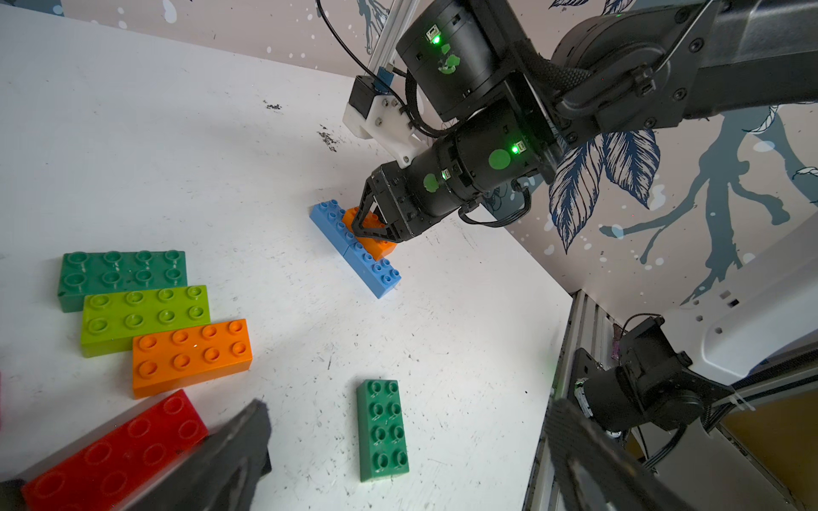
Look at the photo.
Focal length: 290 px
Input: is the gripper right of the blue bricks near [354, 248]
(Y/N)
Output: Y.
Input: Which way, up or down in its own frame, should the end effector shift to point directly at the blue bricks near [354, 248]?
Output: Down.
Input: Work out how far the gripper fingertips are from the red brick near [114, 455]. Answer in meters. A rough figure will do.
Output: 0.16 m.
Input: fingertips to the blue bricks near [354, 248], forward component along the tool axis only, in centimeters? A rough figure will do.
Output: 23 cm.
